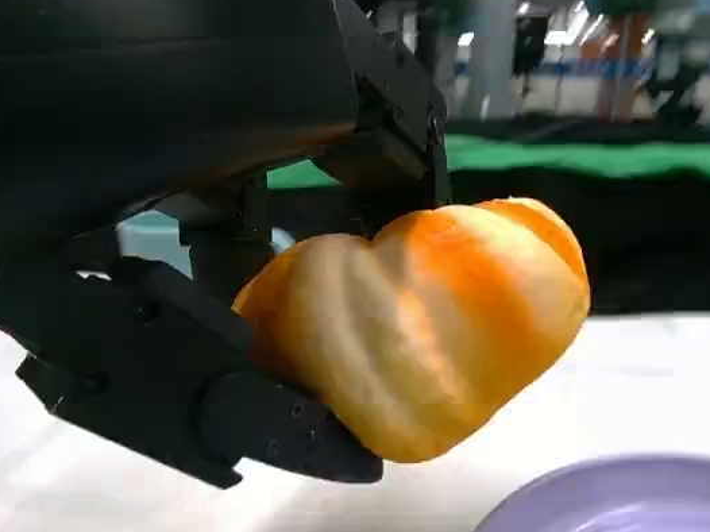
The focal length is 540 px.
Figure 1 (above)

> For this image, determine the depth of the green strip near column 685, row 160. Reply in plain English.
That's 642 millimetres.
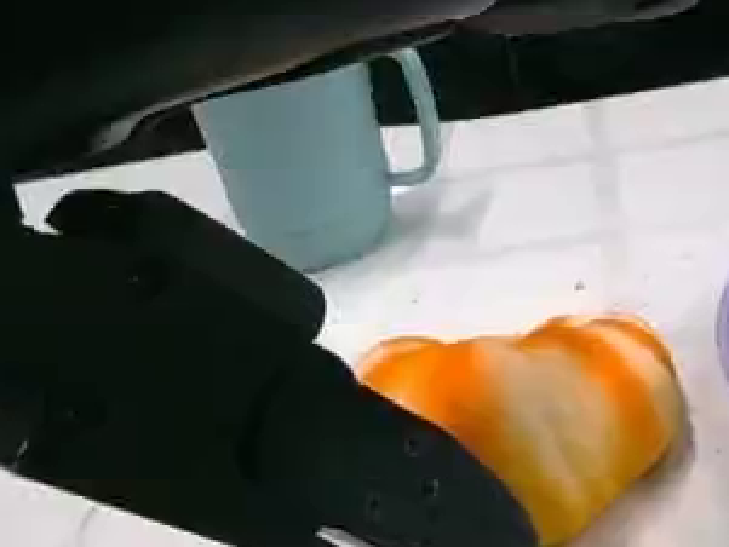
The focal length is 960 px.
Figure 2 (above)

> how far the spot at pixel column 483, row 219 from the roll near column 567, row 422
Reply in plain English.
Somewhere around 212 millimetres.
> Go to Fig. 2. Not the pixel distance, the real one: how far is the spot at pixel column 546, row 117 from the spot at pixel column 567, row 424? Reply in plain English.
My estimate is 326 millimetres.
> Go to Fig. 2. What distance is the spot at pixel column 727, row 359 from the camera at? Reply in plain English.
About 255 millimetres from the camera.
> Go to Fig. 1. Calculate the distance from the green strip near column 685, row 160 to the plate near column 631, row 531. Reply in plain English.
Approximately 596 millimetres.
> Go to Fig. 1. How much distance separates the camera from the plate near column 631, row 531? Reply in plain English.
Depth: 183 millimetres.
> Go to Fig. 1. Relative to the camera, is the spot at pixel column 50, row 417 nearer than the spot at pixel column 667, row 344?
Yes
